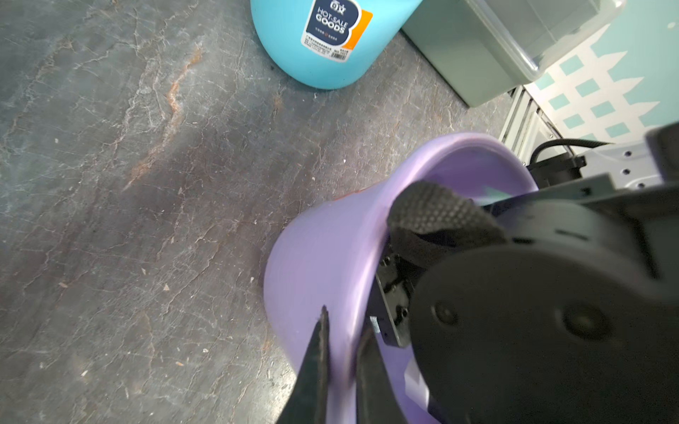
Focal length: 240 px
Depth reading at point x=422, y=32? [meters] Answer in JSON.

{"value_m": 0.406}

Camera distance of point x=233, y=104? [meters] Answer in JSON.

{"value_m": 0.285}

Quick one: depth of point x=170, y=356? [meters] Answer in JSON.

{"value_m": 0.217}

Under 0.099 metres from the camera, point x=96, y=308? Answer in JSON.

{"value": false}

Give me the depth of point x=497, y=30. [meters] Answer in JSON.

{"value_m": 0.344}

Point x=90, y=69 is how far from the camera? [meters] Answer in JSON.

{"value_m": 0.236}

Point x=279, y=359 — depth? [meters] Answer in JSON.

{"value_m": 0.250}

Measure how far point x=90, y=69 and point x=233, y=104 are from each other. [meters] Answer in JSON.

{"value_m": 0.131}

